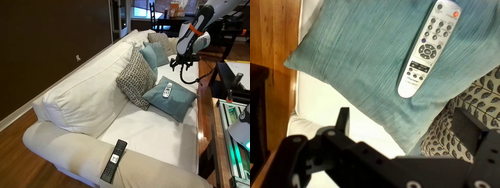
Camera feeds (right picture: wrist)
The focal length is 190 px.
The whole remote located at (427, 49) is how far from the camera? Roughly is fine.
0.31 metres, roughly.
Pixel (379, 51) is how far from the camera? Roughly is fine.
0.33 metres, roughly.
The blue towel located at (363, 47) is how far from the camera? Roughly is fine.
0.33 metres, roughly.
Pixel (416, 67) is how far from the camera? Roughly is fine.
0.32 metres, roughly.
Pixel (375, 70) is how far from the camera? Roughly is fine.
0.34 metres, roughly.
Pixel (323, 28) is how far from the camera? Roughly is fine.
0.34 metres, roughly.
